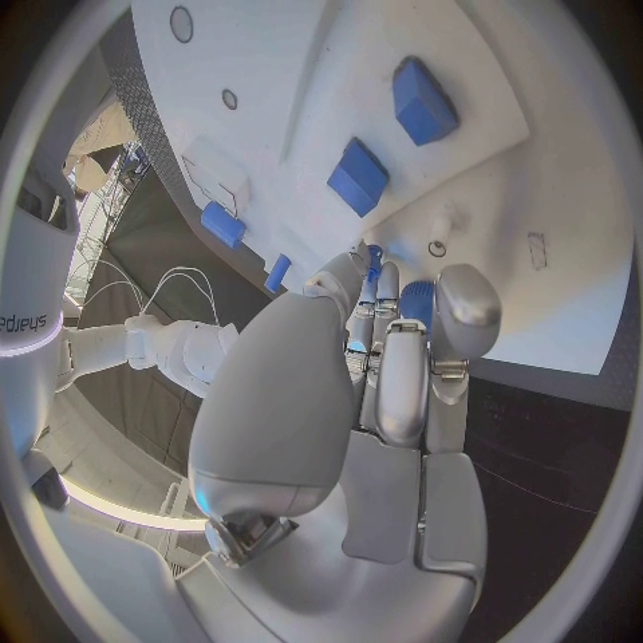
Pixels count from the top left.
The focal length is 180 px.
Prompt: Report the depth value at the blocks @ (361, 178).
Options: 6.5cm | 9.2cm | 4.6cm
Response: 6.5cm

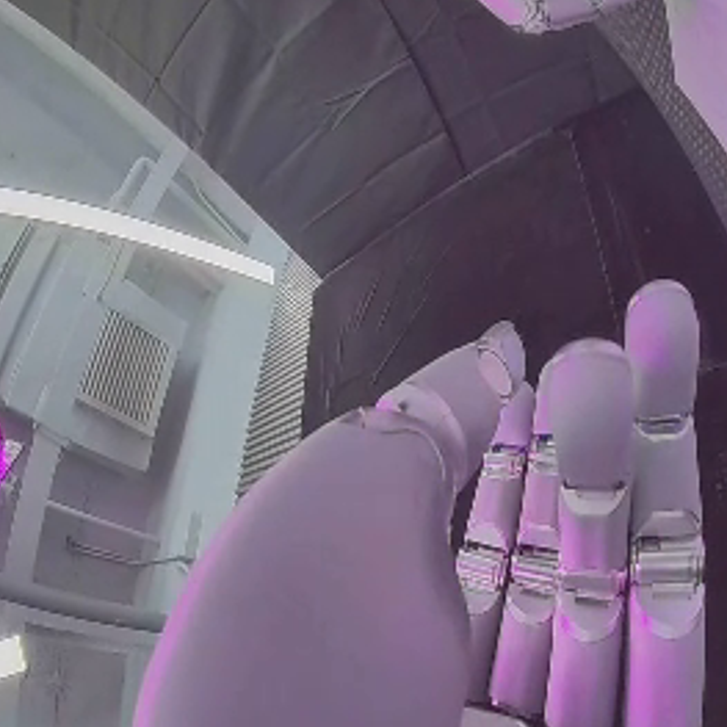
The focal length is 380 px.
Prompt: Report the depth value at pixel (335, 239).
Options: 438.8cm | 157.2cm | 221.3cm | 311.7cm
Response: 157.2cm

